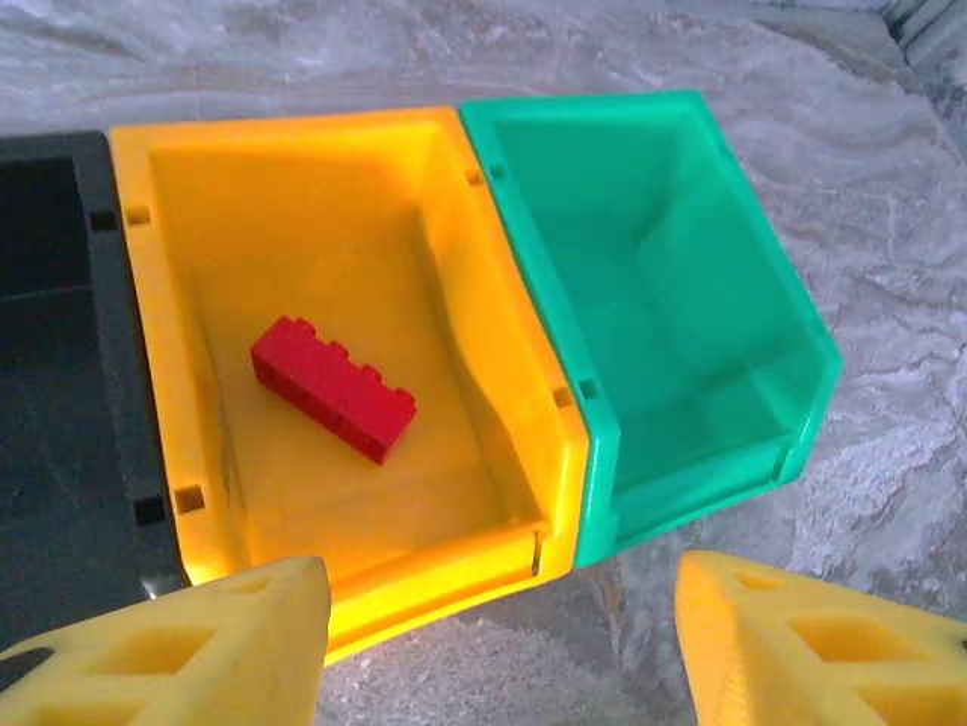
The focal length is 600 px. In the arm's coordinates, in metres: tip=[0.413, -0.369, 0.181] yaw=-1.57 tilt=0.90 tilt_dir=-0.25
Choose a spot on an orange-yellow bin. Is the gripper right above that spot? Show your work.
Orange-yellow bin: pixel (182, 212)
Where the gripper would land: (393, 606)
Error right in the picture ≈ -0.088 m
Error up in the picture ≈ 0.131 m
Picture right, in the arm's axes = (cos(yaw), sin(yaw)) = (cos(-1.57), sin(-1.57)) = (0.001, -1.000)
Picture up, in the arm's axes = (-sin(yaw), cos(yaw)) = (1.000, 0.001)
Move = error right * picture right + error up * picture up = -0.088 * (0.001, -1.000) + 0.131 * (1.000, 0.001) = (0.131, 0.088) m
Target = tip + move = (0.413, -0.369) + (0.131, 0.088) = (0.544, -0.281) m
Length of the move = sqrt(0.131^2 + 0.088^2) = 0.158 m
Lined up (within 0.02 m)? 0.158 >= 0.02, so no
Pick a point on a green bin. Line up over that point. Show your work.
Green bin: pixel (650, 288)
Where the gripper would land: (393, 606)
Error right in the picture ≈ 0.130 m
Error up in the picture ≈ 0.160 m
Picture right, in the arm's axes = (cos(yaw), sin(yaw)) = (cos(-1.57), sin(-1.57)) = (0.001, -1.000)
Picture up, in the arm's axes = (-sin(yaw), cos(yaw)) = (1.000, 0.001)
Move = error right * picture right + error up * picture up = 0.130 * (0.001, -1.000) + 0.160 * (1.000, 0.001) = (0.160, -0.130) m
Target = tip + move = (0.413, -0.369) + (0.160, -0.130) = (0.573, -0.499) m
Length of the move = sqrt(0.160^2 + (-0.130)^2) = 0.206 m
Already lined up (within 0.02 m)? 0.206 >= 0.02, so no
